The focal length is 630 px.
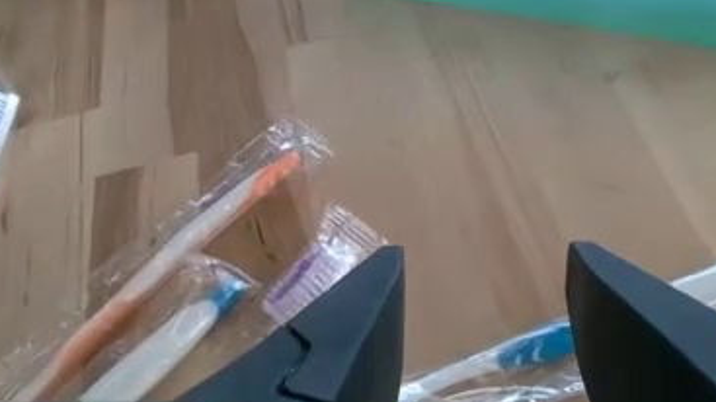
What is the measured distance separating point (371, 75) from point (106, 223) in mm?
125

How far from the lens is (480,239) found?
0.232 meters

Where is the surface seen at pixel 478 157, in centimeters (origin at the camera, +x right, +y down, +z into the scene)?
(4.9, -1.8, 25.0)

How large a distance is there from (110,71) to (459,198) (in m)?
0.183

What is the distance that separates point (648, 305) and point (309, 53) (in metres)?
0.242

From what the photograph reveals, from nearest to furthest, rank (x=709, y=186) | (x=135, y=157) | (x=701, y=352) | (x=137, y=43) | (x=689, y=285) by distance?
(x=701, y=352), (x=689, y=285), (x=709, y=186), (x=135, y=157), (x=137, y=43)

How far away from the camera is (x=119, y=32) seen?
328mm

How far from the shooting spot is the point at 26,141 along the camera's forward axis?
0.299 m

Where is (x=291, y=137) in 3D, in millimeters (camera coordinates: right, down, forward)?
(-27, -27, 272)

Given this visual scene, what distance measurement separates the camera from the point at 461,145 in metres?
0.254

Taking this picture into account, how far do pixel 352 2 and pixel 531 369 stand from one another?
19.5 cm

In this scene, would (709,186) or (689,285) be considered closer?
(689,285)

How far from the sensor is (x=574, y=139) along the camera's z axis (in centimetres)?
24.6

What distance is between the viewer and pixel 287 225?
0.821 ft

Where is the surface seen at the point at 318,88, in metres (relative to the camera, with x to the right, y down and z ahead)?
(-0.017, -0.050, 0.284)

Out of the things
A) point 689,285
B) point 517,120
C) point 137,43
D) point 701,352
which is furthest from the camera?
point 137,43

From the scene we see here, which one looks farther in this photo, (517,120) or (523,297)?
(517,120)

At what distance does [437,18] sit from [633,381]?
24.3cm

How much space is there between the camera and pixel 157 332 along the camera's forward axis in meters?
0.232

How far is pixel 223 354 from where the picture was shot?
227 millimetres

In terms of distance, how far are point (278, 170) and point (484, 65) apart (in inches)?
3.98

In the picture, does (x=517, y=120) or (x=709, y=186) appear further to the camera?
(x=517, y=120)

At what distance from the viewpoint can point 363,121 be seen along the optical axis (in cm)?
27.0
